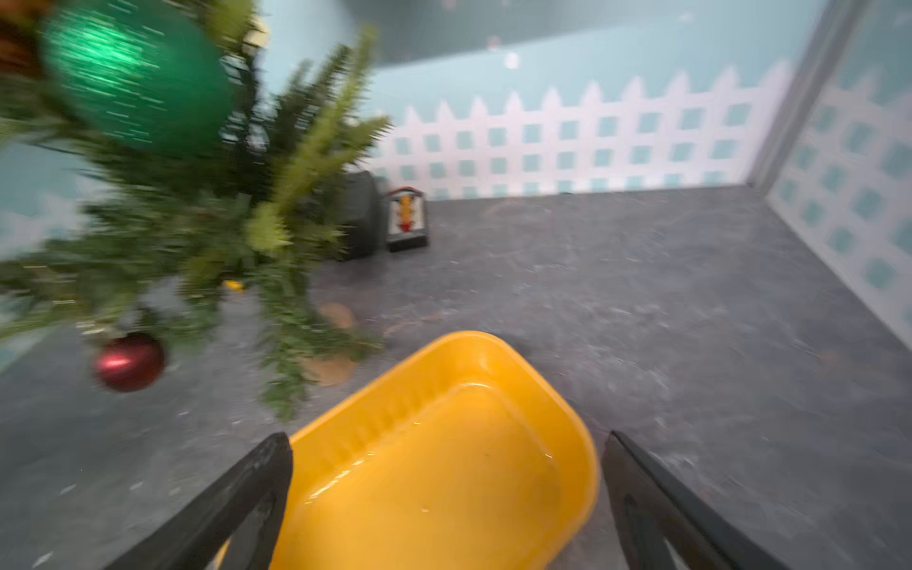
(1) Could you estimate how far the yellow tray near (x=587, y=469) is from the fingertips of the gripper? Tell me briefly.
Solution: That's about 16.9 cm.
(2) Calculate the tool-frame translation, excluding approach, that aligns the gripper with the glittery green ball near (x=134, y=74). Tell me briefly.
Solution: Go 12.0 cm left and 9.8 cm up.
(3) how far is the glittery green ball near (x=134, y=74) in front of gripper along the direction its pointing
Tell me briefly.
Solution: Estimated 7.5 cm.
